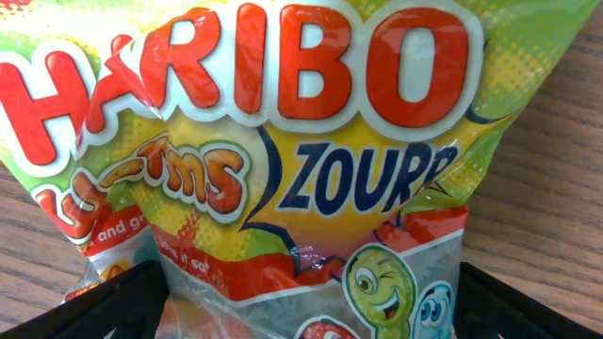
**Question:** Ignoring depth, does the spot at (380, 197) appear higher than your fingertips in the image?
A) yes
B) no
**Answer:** A

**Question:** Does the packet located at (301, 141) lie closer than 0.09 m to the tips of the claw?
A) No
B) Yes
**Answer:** B

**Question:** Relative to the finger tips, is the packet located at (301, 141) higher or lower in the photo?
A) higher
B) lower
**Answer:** A

